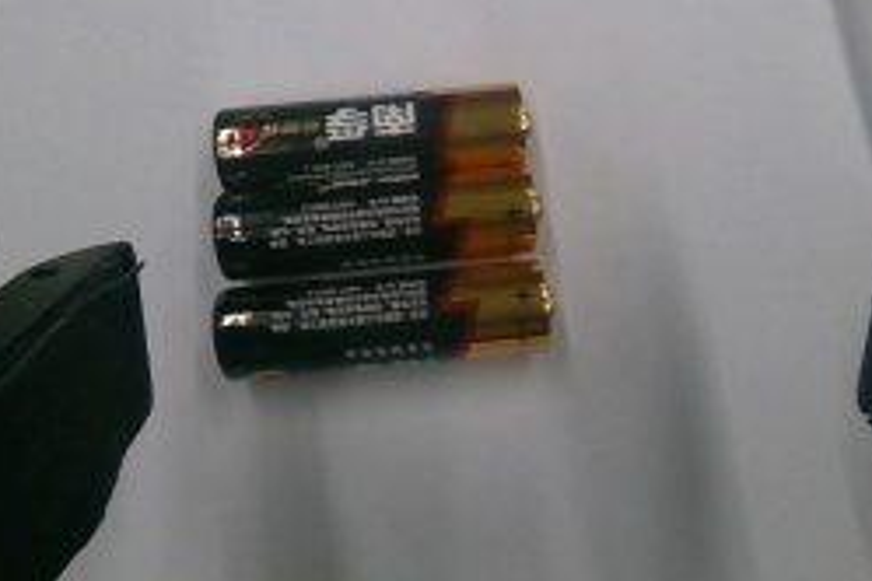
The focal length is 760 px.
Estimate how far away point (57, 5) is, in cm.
14.1
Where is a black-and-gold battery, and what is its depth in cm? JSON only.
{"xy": [425, 222], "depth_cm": 11.4}
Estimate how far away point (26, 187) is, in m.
0.132
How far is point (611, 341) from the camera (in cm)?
12.3
